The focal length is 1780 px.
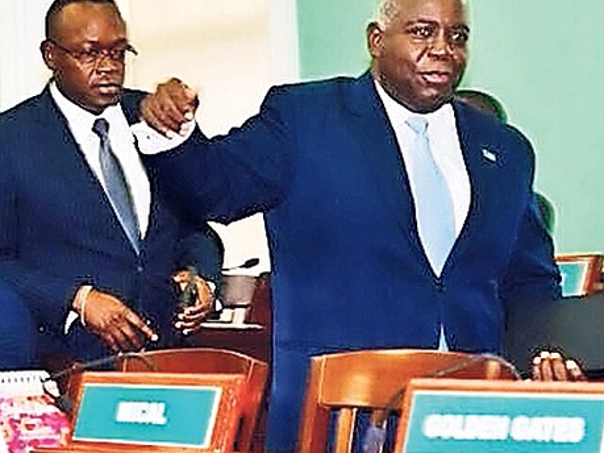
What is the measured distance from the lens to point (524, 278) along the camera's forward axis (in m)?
2.95

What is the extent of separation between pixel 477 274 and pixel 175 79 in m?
0.60

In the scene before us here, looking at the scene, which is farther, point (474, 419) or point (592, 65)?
point (592, 65)

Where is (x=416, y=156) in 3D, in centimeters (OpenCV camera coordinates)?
(18, -11, 288)

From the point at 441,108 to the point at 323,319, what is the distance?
40 centimetres

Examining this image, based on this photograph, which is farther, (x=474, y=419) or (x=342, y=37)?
(x=342, y=37)

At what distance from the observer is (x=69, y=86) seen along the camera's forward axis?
11.3 feet

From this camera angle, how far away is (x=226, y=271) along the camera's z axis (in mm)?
5151

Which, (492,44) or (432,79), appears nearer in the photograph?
(432,79)

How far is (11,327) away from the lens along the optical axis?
2.80m

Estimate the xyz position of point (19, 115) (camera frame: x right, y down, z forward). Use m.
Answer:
(-0.56, -0.22, 3.51)

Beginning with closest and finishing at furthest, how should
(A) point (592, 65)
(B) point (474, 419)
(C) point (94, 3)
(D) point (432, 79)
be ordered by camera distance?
(B) point (474, 419)
(D) point (432, 79)
(C) point (94, 3)
(A) point (592, 65)

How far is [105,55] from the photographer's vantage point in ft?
11.2

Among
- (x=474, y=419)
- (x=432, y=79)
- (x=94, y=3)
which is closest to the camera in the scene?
(x=474, y=419)

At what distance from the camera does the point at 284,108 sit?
2842mm

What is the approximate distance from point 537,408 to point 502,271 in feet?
4.47

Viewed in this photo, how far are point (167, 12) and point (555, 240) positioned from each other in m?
1.74

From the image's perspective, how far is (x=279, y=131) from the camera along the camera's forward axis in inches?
111

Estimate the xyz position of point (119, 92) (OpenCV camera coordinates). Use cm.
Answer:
(-36, -26, 346)

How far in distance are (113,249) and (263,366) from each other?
1042 mm

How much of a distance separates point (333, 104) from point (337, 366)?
571mm

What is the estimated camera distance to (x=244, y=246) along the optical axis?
20.6ft

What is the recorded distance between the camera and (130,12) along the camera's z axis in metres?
6.53
